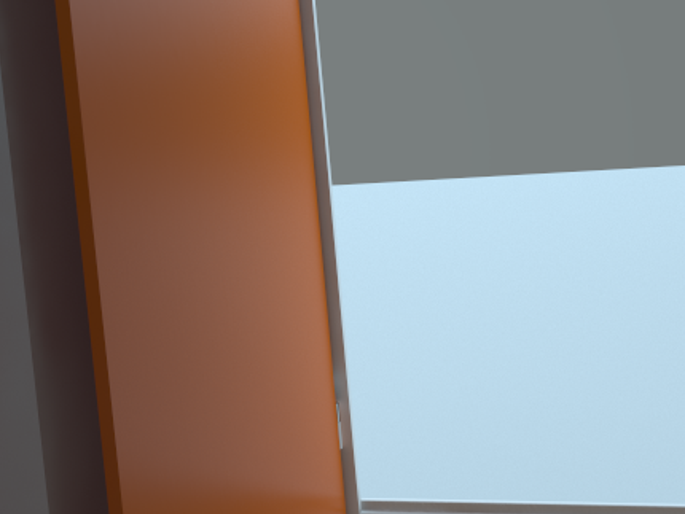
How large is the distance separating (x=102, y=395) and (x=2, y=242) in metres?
0.23

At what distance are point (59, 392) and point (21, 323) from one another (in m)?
0.13

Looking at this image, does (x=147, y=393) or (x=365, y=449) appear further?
(x=365, y=449)

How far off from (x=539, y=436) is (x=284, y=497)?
4515mm

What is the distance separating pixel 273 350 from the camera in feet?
7.64

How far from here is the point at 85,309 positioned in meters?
1.97

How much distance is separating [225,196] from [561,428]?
492cm

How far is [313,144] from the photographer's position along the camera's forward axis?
258 cm

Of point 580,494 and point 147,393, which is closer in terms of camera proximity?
point 147,393

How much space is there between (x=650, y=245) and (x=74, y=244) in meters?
9.57

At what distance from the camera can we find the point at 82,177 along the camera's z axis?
172cm

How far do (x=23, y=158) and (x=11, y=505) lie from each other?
454 millimetres

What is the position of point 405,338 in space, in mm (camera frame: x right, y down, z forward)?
(372, 487, 8791)

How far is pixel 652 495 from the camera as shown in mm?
5923

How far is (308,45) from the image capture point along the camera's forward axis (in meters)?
2.54

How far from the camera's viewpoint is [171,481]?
193 centimetres

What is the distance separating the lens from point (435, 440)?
22.3 feet

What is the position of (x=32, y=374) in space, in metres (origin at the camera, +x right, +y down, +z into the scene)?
(-0.40, 0.15, 1.80)

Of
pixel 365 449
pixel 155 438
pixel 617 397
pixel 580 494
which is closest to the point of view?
pixel 155 438

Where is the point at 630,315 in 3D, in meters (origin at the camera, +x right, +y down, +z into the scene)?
(1.72, 0.34, 8.95)

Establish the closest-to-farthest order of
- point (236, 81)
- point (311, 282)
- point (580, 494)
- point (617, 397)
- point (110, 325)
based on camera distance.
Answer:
1. point (110, 325)
2. point (236, 81)
3. point (311, 282)
4. point (580, 494)
5. point (617, 397)

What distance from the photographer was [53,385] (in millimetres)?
1856

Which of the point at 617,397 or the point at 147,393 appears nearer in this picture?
the point at 147,393
